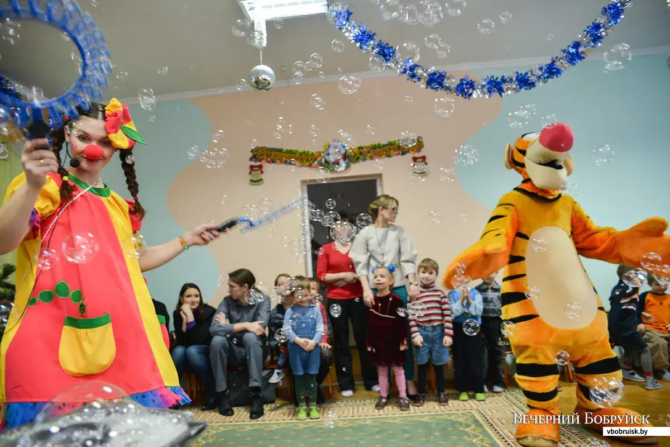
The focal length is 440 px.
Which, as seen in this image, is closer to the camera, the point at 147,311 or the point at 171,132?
the point at 147,311

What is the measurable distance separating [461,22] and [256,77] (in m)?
1.93

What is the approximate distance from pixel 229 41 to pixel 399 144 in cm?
180

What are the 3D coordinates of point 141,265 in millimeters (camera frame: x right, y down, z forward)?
(-562, 121, 1290)

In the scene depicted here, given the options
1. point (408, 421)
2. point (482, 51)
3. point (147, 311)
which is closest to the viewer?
point (147, 311)

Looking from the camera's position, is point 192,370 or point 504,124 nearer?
point 192,370

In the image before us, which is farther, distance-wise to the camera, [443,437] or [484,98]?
[484,98]

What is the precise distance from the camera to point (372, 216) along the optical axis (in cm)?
308

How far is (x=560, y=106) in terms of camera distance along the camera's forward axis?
13.8 ft

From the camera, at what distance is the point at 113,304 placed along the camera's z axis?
1.01 meters

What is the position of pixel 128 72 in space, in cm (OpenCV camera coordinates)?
(-178, -130, 384)

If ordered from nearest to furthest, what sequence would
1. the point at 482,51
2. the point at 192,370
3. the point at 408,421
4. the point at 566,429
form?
the point at 566,429, the point at 408,421, the point at 192,370, the point at 482,51

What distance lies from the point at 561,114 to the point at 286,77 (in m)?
2.65

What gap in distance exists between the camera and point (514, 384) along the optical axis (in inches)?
135

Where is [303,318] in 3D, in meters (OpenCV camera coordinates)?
(-0.22, 0.67, 3.12)

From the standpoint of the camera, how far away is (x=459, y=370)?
312 centimetres

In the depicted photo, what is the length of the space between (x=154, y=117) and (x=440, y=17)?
3.11m

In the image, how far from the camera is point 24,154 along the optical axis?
865 mm

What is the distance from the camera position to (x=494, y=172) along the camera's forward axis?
426 cm

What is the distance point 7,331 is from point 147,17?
290 centimetres

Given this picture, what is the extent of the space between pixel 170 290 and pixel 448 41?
3.49 meters

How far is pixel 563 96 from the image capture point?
4.20 m

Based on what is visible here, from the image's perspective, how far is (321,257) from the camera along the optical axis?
3.47m
